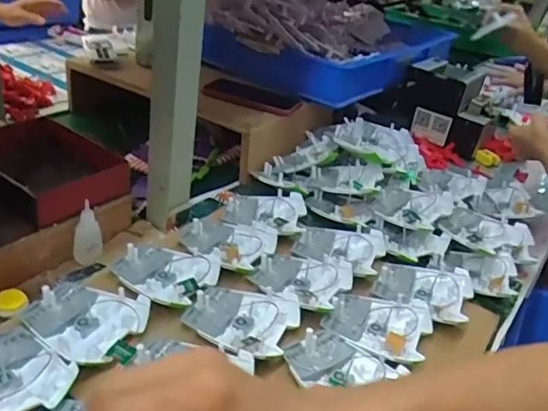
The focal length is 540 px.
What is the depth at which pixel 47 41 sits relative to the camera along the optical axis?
4.261 ft

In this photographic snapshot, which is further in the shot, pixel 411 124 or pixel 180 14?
pixel 411 124

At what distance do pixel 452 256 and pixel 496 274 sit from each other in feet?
0.213

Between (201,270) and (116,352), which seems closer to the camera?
(116,352)

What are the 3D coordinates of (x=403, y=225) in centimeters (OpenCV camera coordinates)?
(18.2, 2.8, 77.0)

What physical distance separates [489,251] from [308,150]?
0.334m

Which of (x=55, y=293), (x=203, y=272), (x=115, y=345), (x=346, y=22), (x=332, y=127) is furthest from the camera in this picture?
(x=346, y=22)

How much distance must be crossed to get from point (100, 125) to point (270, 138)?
0.987 feet

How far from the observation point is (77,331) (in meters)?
0.528

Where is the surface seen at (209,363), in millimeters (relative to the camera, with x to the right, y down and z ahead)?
(-33, 82, 278)

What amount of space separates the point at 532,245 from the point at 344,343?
0.416 meters

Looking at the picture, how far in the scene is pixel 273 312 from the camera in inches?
22.99

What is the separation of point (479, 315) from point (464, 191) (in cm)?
31.3

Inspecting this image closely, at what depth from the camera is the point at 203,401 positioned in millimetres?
264

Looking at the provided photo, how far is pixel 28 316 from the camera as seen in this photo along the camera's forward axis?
1.737 ft

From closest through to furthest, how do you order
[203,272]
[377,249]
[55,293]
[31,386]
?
1. [31,386]
2. [55,293]
3. [203,272]
4. [377,249]

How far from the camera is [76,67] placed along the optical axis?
0.951 m

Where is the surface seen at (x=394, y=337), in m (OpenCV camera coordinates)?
(0.127, 0.139, 0.576)

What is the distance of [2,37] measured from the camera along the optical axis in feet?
4.088

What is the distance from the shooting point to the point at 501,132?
1.195 metres

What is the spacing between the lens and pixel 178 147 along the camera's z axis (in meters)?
0.657

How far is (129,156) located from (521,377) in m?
0.657

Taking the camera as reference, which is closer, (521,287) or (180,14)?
(180,14)
